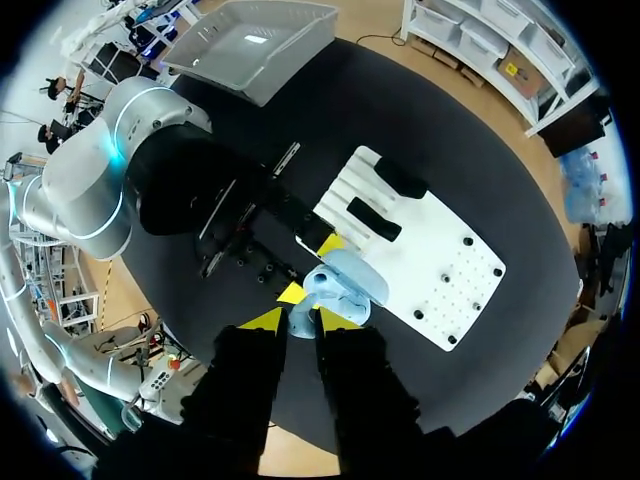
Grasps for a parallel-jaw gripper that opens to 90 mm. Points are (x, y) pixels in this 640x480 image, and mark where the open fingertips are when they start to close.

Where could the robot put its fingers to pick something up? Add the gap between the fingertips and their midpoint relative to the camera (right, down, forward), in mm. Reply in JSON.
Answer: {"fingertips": [[361, 234], [381, 206]], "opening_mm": 43, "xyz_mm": [79, -16, 251]}

